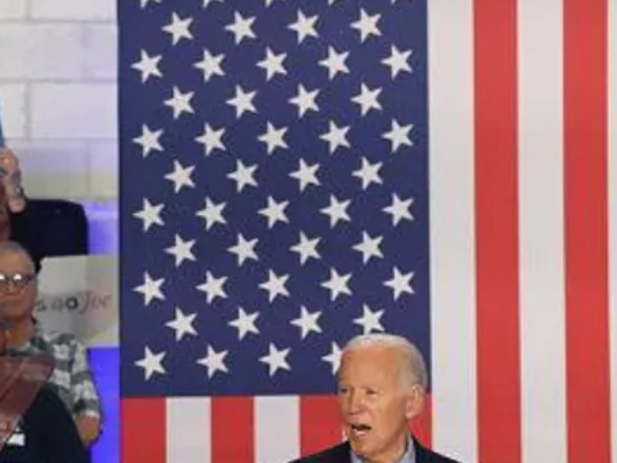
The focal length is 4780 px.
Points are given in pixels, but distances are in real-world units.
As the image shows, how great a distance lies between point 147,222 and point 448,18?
1.16 meters

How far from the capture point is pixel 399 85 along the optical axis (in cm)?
1514

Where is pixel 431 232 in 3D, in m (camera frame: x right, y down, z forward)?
(0.39, 0.00, 15.07)

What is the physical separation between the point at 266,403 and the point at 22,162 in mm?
2310

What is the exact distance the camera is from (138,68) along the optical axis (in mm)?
15253

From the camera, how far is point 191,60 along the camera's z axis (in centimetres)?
1525

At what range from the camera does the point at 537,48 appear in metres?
15.2

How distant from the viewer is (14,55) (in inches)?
672

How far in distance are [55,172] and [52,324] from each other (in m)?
1.20

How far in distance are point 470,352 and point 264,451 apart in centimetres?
72

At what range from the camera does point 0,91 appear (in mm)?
17060

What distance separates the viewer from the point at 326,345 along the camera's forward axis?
49.1ft

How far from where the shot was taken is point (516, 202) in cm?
1507

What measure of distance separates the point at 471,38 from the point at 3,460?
2019 millimetres

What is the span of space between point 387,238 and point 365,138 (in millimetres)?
334

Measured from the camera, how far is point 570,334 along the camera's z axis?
15.0 m

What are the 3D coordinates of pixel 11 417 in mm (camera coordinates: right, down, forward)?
(-755, 473, 12158)

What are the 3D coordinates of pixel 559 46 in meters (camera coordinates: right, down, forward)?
(0.80, -0.59, 15.19)
